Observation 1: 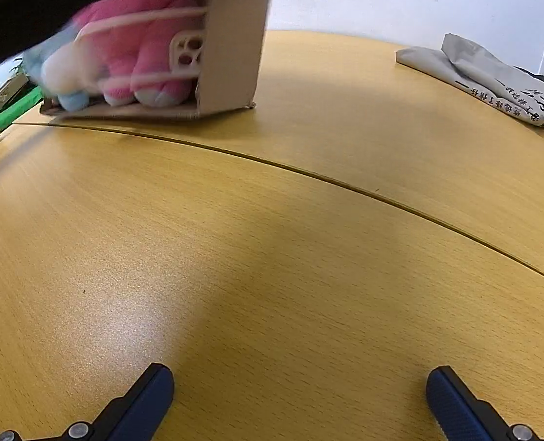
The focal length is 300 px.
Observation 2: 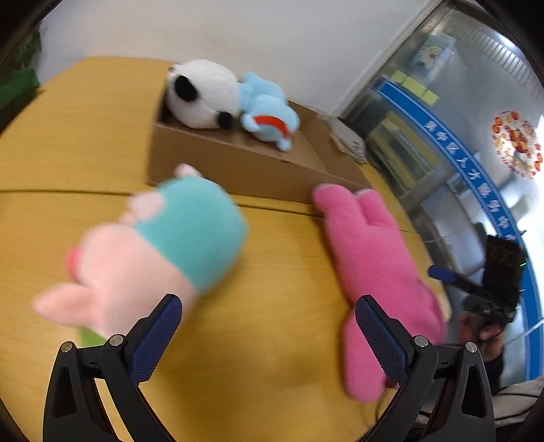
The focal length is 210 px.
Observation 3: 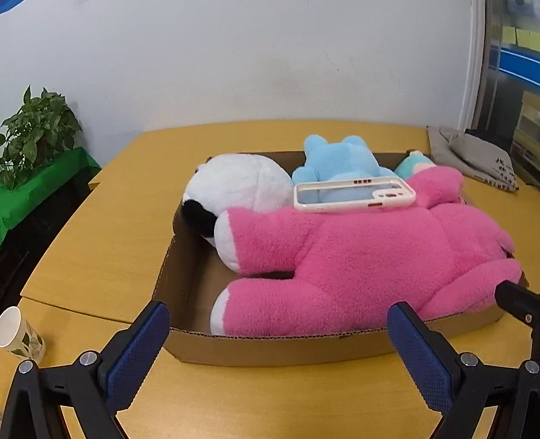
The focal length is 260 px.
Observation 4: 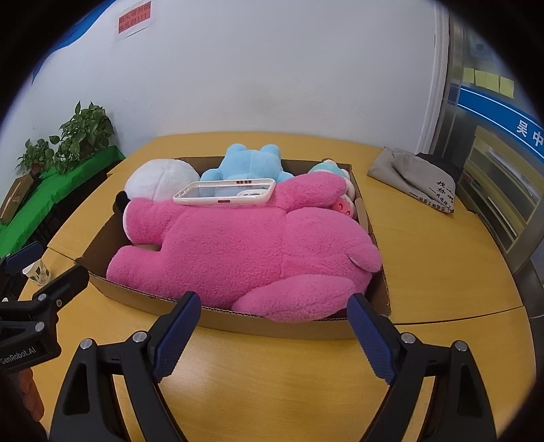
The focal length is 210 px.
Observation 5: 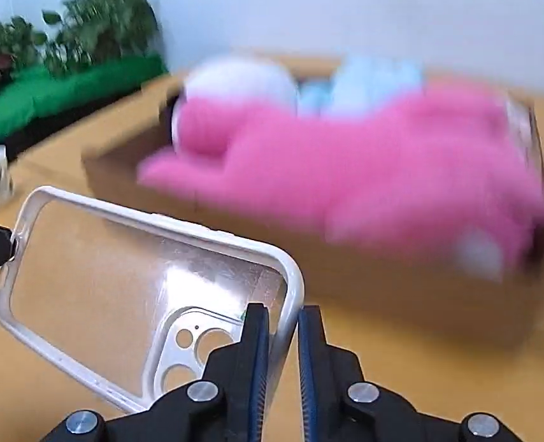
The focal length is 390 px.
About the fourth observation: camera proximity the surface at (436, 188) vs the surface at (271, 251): the surface at (271, 251)
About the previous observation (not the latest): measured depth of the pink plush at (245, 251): 22.6 cm
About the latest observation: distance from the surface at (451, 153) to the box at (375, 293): 11.4 cm
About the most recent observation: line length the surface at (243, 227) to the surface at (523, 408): 24.8 cm
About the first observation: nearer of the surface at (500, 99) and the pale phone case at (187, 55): the pale phone case at (187, 55)
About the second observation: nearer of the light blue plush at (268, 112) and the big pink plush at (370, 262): the big pink plush
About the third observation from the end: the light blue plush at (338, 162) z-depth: 38.0 cm
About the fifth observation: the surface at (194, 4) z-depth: 116.7 cm
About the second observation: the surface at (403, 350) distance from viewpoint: 6.3 cm
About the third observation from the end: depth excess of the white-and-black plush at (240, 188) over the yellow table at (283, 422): 10.1 cm
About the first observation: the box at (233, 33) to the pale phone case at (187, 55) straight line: 4.4 cm
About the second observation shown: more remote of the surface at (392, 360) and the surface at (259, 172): the surface at (259, 172)
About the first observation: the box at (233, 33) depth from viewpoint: 22.7 cm
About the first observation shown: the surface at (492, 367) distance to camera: 9.8 cm
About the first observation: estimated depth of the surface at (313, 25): 84.2 cm
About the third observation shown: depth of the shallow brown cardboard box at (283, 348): 21.4 cm
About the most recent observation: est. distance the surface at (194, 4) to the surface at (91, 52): 39.7 cm
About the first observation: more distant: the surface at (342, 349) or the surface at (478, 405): the surface at (342, 349)
